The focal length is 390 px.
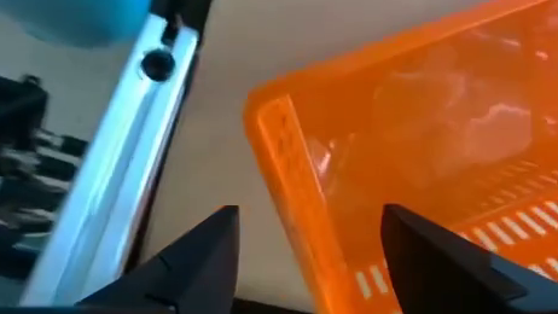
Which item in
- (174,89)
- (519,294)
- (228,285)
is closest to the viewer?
(519,294)

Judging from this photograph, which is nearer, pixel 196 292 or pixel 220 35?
pixel 196 292

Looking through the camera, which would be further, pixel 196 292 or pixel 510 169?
pixel 510 169

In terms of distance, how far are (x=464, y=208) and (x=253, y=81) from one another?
114mm

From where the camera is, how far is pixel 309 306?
0.634 ft

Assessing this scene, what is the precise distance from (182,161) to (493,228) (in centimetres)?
14.1

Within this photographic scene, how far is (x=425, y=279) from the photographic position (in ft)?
0.263

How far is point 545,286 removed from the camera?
61 millimetres

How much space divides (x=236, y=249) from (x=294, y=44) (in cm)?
8.8

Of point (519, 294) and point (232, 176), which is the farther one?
point (232, 176)

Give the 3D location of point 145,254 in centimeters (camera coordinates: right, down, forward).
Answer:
(-6.0, 4.4, 17.8)

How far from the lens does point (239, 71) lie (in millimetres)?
154

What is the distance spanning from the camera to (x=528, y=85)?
168 millimetres

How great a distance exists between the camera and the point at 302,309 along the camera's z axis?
0.636 feet

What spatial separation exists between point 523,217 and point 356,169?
7.9 cm

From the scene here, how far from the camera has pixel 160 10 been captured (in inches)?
5.69

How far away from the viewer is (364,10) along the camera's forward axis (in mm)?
150

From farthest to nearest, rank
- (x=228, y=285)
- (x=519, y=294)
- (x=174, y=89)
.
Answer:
(x=174, y=89)
(x=228, y=285)
(x=519, y=294)

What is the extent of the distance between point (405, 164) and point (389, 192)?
1.4 centimetres

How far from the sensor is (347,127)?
167 mm

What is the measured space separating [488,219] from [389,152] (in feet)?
0.191

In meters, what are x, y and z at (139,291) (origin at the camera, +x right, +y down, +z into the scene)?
(-0.022, 0.021, 0.061)

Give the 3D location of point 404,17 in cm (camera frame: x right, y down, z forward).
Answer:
(4.8, -5.4, 15.1)
